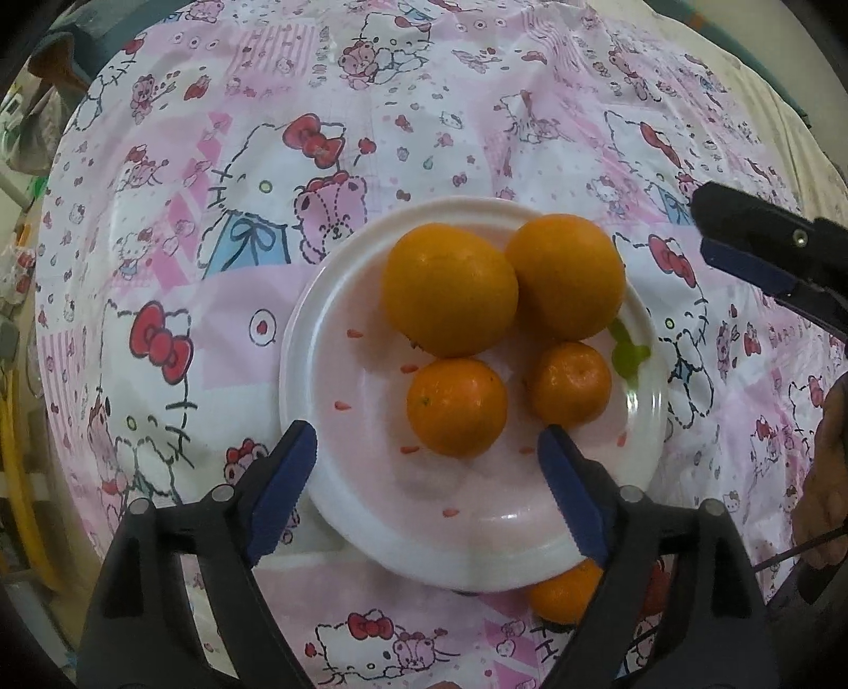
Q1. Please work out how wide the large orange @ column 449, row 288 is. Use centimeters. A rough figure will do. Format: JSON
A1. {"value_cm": 6}

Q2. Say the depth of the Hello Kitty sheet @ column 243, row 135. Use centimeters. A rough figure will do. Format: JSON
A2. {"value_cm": 18}

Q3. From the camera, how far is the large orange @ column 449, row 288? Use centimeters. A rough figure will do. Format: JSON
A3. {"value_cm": 12}

